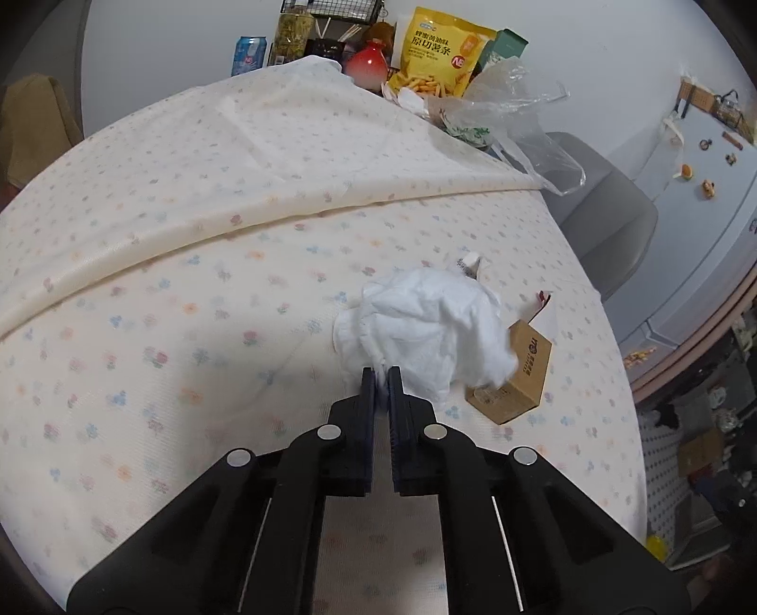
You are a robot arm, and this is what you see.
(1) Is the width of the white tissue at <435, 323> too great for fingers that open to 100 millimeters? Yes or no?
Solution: no
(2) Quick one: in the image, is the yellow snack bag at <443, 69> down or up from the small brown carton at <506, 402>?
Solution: up
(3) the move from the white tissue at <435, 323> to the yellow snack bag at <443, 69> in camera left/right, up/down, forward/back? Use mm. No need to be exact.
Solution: right: 129 millimeters, then up: 562 millimeters, then forward: 387 millimeters
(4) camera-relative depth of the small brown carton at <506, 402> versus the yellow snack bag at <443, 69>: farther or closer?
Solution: closer
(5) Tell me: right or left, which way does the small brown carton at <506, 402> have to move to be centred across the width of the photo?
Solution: left
